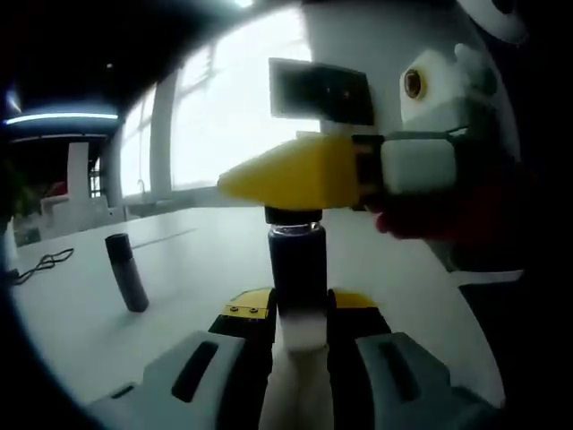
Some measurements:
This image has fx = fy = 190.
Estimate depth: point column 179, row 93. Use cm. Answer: 176.8 cm.
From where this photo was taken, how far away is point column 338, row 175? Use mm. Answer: 71 mm.
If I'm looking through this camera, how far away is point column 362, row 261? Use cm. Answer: 25.3 cm.
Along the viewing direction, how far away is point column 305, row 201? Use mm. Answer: 73 mm.
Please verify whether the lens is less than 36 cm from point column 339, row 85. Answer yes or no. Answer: No.
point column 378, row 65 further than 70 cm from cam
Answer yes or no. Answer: Yes.
